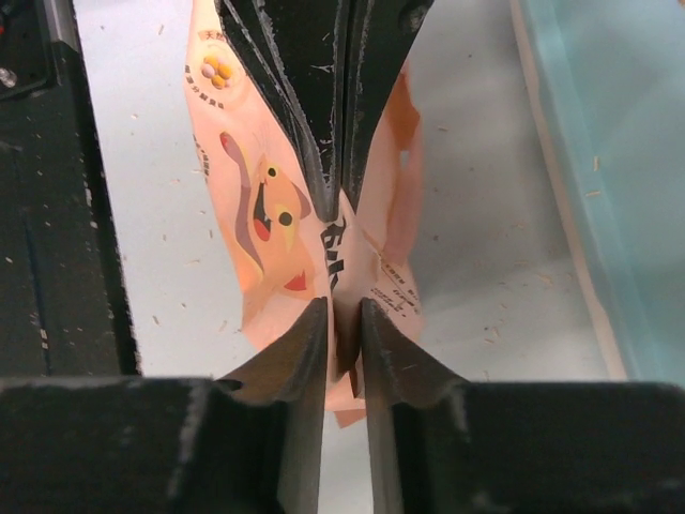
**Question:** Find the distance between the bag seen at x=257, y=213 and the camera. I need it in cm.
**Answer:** Around 22.7 centimeters

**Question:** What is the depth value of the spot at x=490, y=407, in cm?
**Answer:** Around 3.3 centimeters

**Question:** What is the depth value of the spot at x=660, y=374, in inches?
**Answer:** Around 7.7 inches

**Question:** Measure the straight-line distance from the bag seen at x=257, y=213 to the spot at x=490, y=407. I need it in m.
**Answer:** Around 0.207 meters

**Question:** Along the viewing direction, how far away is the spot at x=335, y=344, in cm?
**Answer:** Around 14.0 centimeters

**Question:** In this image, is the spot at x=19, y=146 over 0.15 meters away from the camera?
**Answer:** Yes

